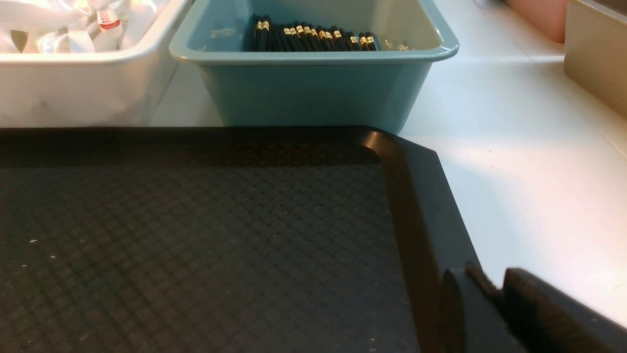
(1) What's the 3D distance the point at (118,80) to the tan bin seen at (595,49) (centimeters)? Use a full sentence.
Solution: The segment joining the point at (118,80) and the tan bin seen at (595,49) has a length of 47.0 cm.
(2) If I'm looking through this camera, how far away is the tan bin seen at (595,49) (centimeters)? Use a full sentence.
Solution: The camera depth at the tan bin seen at (595,49) is 46.7 cm.
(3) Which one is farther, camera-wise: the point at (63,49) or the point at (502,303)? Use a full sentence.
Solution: When the point at (63,49) and the point at (502,303) are compared by camera distance, the farther is the point at (63,49).
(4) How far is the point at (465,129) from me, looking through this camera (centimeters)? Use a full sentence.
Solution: Measured from the camera, the point at (465,129) is 44.1 cm away.
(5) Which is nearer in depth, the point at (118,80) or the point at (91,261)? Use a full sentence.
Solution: Of the two, the point at (118,80) and the point at (91,261), the one nearest the camera is the point at (91,261).
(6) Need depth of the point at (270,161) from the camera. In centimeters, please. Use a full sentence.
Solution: The point at (270,161) lies at roughly 38.4 cm from the camera.
